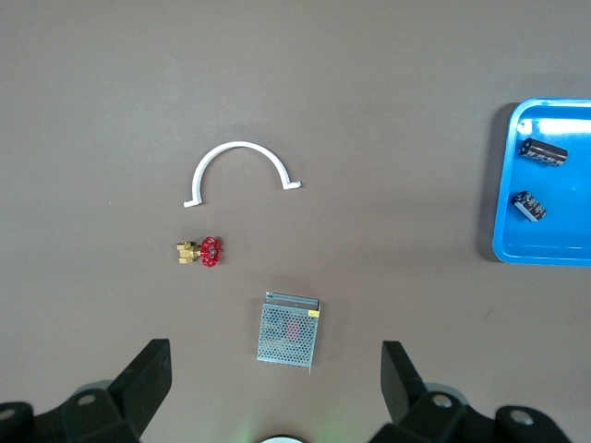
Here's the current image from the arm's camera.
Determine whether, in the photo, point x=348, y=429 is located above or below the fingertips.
below
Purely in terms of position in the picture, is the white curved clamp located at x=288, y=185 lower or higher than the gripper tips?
higher
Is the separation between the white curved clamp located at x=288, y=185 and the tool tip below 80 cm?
yes
